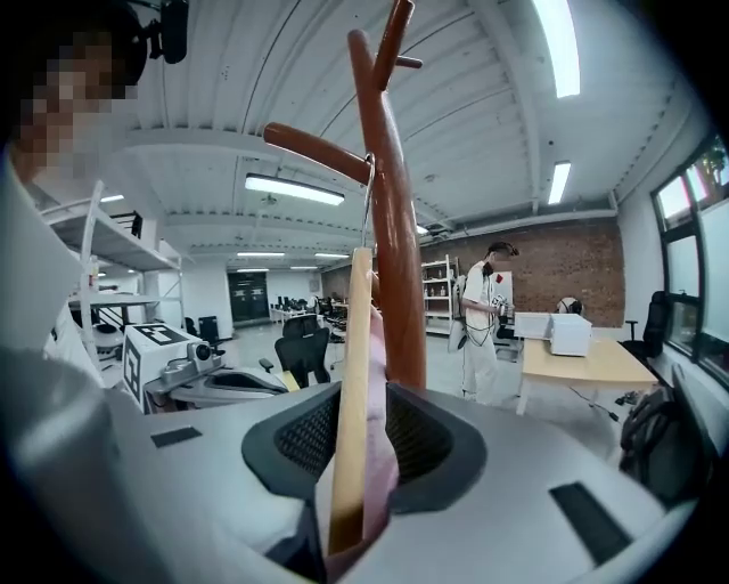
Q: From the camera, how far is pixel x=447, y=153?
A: about 166.8 cm
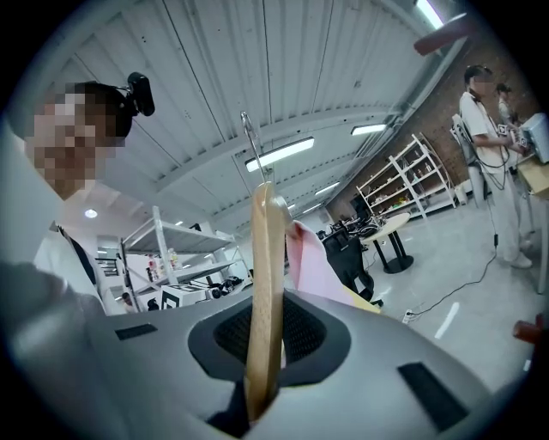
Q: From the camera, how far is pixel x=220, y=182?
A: about 242.8 cm
